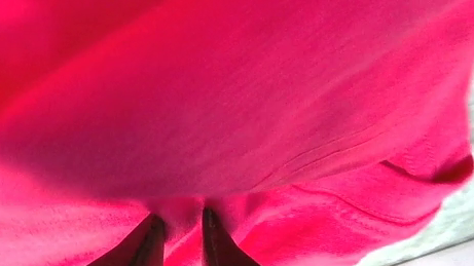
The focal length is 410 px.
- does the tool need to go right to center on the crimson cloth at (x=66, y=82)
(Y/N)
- N
